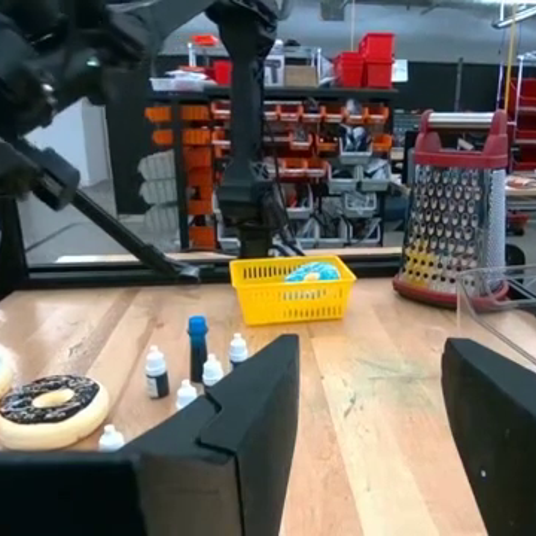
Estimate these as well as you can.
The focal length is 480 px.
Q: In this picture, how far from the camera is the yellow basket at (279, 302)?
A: 23.5 inches
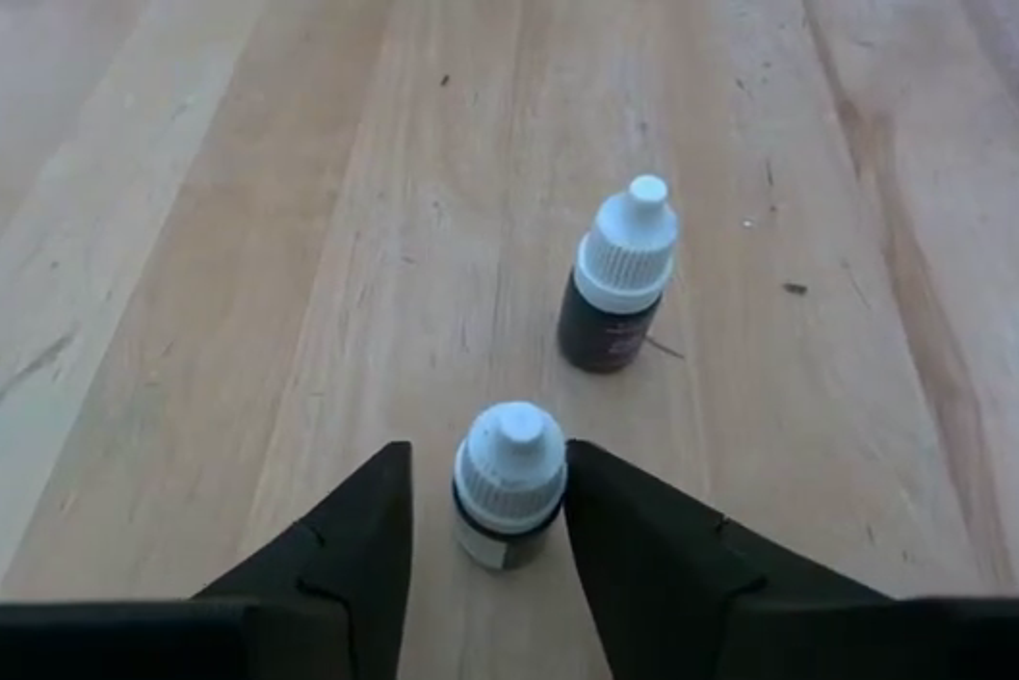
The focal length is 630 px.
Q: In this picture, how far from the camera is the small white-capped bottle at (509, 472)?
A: 3.7 inches
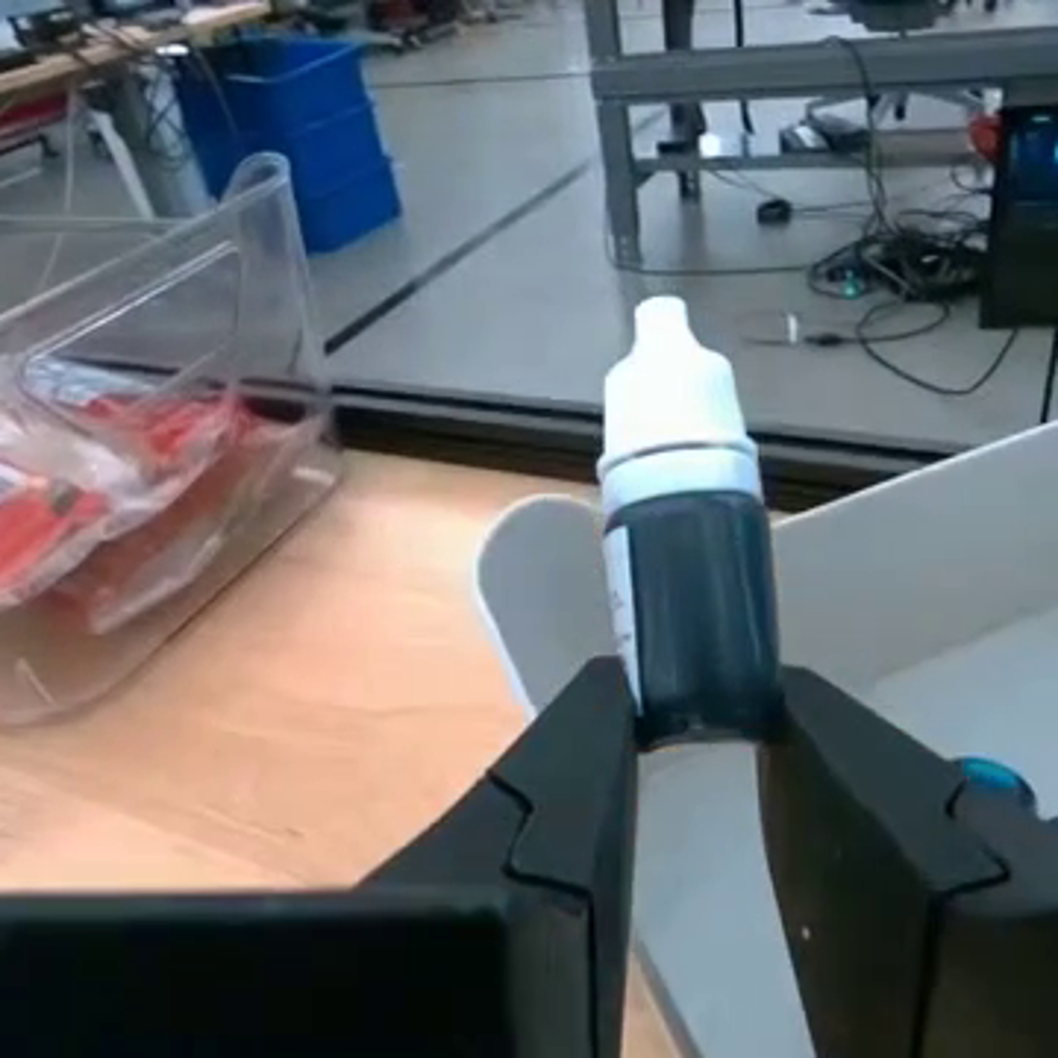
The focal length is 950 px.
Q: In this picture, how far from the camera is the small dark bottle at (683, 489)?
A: 4.0 inches
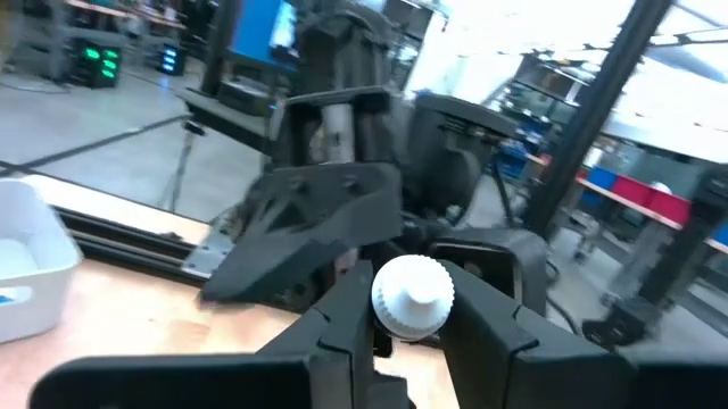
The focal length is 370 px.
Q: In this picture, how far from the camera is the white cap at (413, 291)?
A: 3.3 inches
